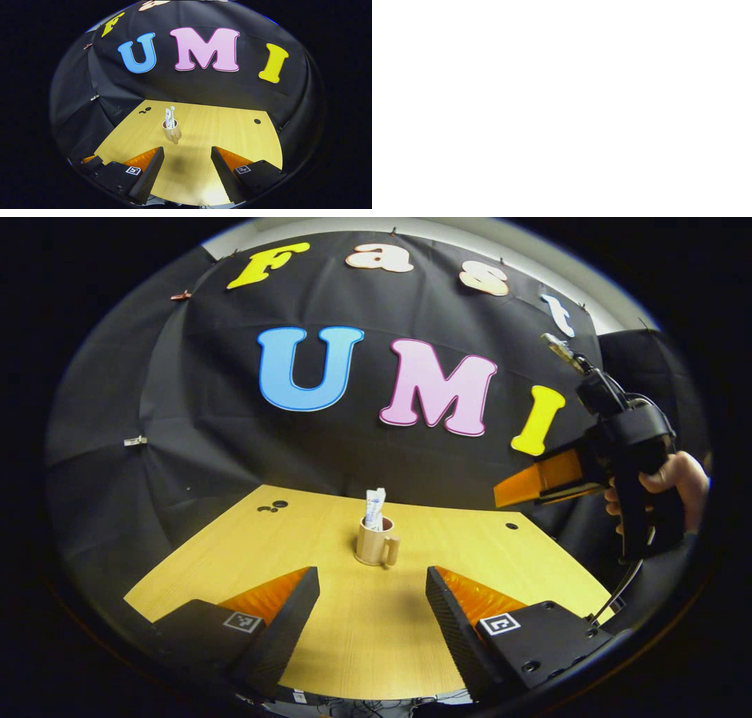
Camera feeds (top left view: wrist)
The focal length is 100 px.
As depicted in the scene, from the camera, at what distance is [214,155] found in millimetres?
125

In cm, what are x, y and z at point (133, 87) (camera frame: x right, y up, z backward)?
(-45.9, 19.2, -69.4)

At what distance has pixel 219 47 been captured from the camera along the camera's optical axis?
35.6cm

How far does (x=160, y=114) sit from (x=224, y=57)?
59.9cm

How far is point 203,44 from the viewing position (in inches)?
14.25

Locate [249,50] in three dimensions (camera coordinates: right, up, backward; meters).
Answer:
(0.334, 0.340, -0.317)

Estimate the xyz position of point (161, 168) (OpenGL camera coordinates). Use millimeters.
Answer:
(-115, -322, -339)

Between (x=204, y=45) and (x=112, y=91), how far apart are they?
882 millimetres

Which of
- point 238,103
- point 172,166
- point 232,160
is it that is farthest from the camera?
point 238,103

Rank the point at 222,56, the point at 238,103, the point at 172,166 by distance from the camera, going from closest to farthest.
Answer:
the point at 172,166 < the point at 222,56 < the point at 238,103

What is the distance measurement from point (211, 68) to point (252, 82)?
0.927 feet

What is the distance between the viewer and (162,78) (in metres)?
0.58

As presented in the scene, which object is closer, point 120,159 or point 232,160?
point 232,160

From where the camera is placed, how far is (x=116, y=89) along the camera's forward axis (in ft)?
2.27

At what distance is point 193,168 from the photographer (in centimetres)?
33.5

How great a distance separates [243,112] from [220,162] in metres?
0.63

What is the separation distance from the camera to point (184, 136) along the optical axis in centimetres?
49.5

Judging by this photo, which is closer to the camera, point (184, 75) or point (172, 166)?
point (172, 166)

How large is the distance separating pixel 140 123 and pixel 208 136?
1.521 ft

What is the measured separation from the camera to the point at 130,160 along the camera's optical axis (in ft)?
0.29

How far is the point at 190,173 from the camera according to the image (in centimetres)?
31.4

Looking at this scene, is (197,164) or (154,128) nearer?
(197,164)

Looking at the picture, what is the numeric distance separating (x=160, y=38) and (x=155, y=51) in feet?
0.33
